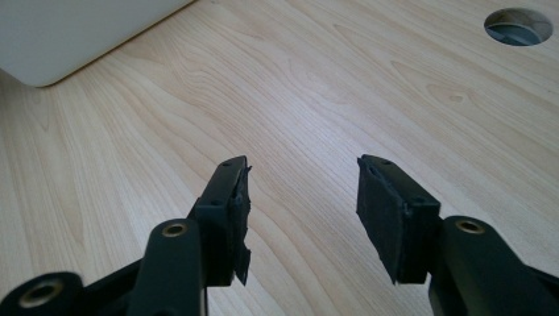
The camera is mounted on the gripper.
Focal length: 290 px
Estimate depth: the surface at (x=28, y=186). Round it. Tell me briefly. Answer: 26 centimetres, roughly.
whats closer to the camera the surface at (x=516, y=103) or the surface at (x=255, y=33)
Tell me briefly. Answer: The surface at (x=516, y=103) is nearer the lens.
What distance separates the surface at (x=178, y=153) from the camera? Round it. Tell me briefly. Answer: 25 centimetres.
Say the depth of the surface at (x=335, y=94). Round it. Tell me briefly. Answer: That's 25 centimetres.
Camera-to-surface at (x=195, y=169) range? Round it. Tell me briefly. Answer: 23 centimetres, roughly.
